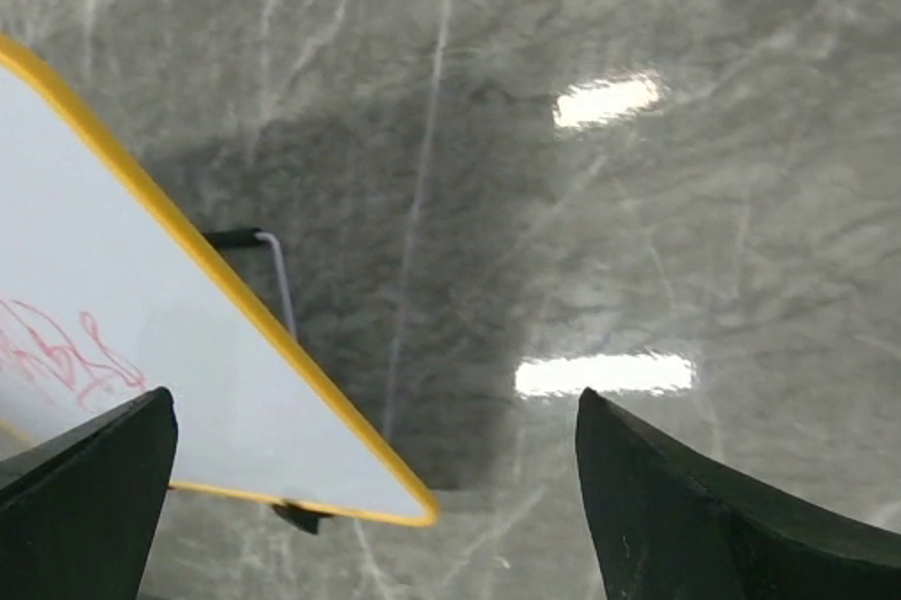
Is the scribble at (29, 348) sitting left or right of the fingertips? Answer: left
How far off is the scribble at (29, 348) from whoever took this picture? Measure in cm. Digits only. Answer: 34.6
